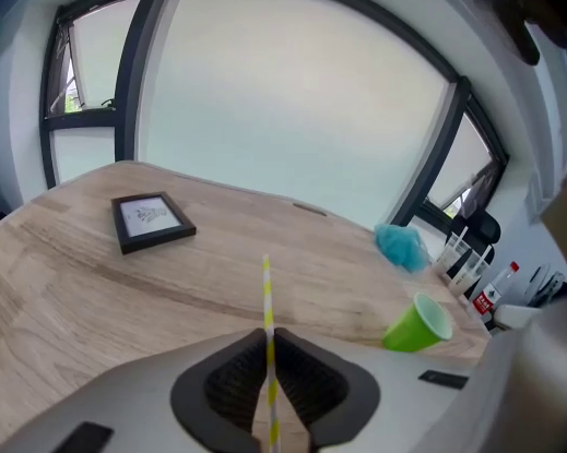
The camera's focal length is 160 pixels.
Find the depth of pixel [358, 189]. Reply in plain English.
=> It's about 0.910 metres away.
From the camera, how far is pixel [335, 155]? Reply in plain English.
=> The camera is 0.811 metres from pixel [335, 155].
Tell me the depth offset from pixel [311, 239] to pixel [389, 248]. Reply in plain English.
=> Around 0.067 metres deeper.
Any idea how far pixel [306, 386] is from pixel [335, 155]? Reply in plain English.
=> roughly 0.910 metres
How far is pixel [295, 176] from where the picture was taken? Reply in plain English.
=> About 0.848 metres from the camera.
